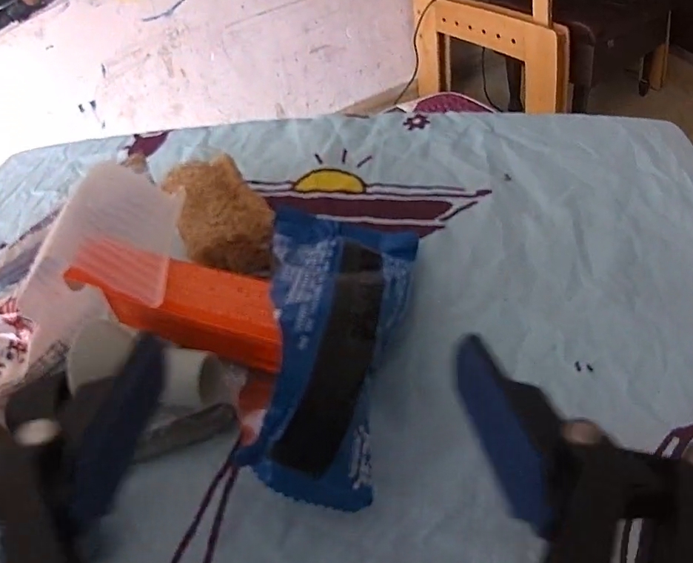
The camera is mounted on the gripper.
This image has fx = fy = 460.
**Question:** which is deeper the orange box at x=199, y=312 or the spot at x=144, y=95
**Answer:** spot at x=144, y=95

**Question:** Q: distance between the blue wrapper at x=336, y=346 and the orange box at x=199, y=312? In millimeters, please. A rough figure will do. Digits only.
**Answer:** 56

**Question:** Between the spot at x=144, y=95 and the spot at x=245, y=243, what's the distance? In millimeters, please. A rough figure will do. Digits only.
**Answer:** 1288

